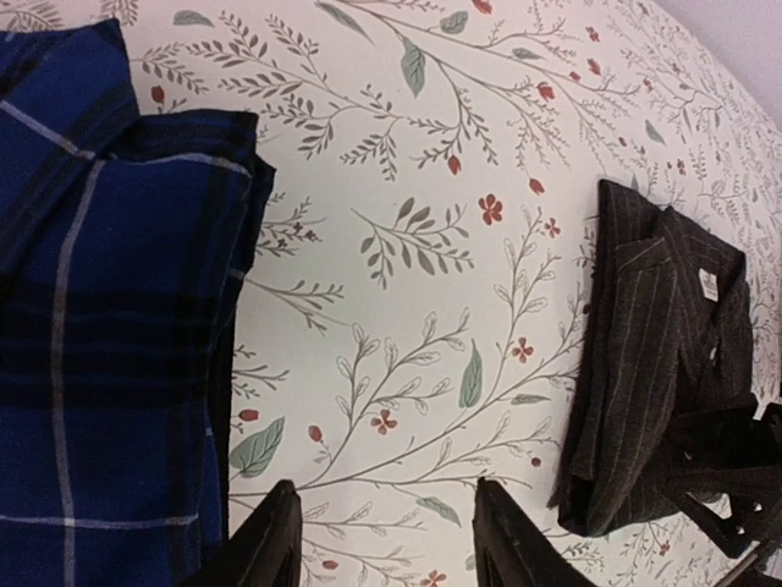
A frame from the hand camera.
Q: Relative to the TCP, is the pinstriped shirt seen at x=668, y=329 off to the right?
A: yes
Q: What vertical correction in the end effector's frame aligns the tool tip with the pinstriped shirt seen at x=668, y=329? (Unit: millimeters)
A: 23 mm down
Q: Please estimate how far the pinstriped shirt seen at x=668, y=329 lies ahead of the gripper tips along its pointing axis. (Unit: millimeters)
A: 113 mm
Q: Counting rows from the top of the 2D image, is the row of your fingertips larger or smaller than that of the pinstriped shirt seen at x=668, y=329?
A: larger
